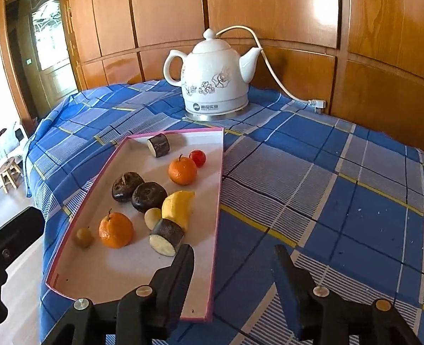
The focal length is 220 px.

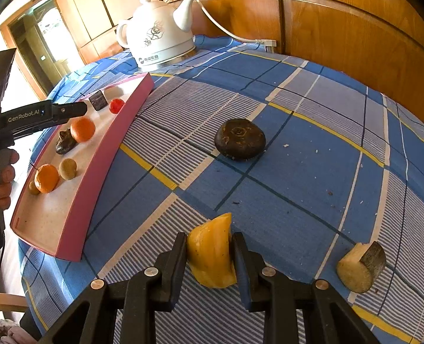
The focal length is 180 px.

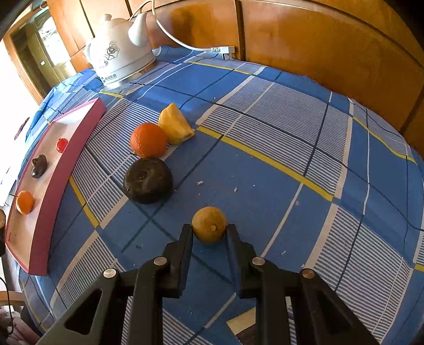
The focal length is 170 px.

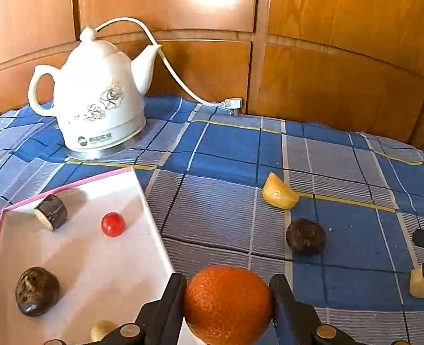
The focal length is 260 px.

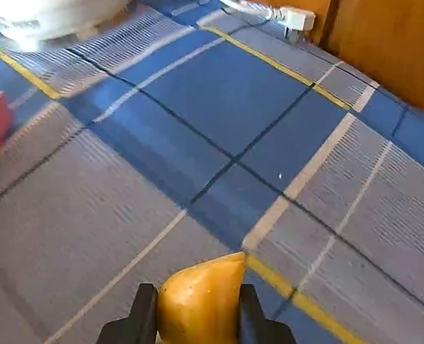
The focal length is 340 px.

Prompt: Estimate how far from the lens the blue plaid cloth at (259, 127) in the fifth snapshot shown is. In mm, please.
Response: 242

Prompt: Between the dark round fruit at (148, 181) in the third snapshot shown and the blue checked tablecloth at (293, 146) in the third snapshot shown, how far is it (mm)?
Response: 146

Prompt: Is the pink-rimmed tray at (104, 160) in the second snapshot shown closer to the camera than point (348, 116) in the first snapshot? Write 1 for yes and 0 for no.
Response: 1

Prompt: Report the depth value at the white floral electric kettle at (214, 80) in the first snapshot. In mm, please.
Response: 407

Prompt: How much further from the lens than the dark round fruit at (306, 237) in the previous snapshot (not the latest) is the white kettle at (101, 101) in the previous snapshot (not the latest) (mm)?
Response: 100

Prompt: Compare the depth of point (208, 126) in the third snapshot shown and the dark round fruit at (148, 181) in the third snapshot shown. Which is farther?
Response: point (208, 126) in the third snapshot shown

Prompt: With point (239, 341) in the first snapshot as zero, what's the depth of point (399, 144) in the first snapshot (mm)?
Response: 199

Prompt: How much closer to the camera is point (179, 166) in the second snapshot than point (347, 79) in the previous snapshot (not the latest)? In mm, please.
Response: 280

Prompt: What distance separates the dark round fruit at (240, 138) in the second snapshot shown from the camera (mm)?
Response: 152

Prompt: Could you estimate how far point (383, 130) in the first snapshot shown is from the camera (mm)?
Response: 395

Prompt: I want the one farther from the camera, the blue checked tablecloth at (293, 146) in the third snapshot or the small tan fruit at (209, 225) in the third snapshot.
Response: blue checked tablecloth

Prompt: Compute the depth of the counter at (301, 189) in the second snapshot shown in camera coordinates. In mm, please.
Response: 141

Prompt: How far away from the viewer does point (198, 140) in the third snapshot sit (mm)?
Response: 181

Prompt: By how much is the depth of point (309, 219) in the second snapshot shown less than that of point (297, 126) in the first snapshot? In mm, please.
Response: 284

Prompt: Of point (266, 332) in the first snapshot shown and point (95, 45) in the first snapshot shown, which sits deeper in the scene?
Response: point (95, 45) in the first snapshot shown

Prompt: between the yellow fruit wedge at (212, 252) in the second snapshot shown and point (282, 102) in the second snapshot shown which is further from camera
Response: point (282, 102) in the second snapshot shown

